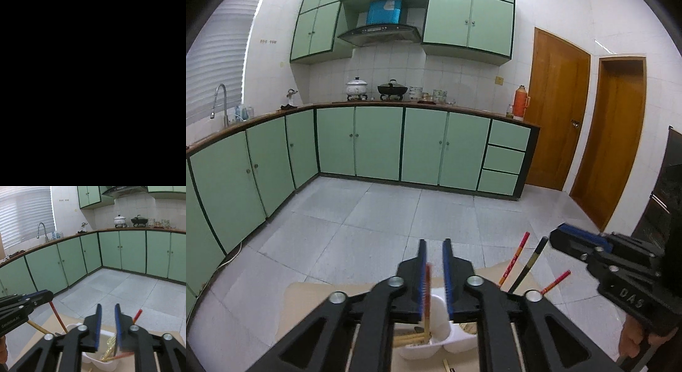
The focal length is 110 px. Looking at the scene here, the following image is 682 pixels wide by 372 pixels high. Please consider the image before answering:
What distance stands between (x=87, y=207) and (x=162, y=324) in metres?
2.52

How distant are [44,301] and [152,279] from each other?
66.51 inches

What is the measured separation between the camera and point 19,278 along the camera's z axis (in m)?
1.19

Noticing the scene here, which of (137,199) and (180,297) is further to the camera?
(137,199)

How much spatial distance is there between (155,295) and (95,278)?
1045 mm

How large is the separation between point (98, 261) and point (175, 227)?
1.56 metres

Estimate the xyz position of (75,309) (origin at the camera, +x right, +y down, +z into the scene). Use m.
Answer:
(-0.216, 0.369, 1.267)

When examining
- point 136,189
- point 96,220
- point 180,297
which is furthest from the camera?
point 96,220

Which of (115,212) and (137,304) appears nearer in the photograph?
(137,304)

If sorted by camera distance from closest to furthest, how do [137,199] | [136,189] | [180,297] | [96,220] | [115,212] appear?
[180,297], [136,189], [137,199], [115,212], [96,220]

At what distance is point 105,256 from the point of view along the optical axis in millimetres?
2065

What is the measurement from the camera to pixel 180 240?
0.99 meters

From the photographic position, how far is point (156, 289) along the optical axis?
1.28m

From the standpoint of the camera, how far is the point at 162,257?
128.7cm

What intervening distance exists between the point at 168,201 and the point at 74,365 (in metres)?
2.15

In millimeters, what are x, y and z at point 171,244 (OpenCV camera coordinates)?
(1005, -466, 1110)

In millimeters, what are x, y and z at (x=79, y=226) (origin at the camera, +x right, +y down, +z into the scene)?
(-327, -1161, 2224)

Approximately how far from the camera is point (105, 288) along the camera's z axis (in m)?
1.57

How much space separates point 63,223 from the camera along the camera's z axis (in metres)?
1.96

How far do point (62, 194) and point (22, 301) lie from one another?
2.44 metres

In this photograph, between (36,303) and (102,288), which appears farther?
(102,288)

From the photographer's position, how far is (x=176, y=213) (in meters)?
1.17

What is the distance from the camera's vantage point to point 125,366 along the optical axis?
231 millimetres
